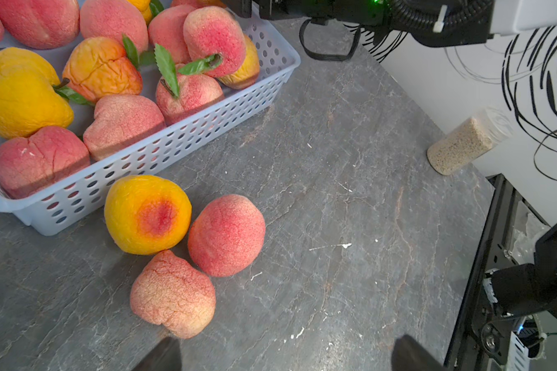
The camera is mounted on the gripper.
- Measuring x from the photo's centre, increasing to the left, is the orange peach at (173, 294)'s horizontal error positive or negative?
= positive
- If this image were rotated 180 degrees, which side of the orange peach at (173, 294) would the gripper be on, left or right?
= left
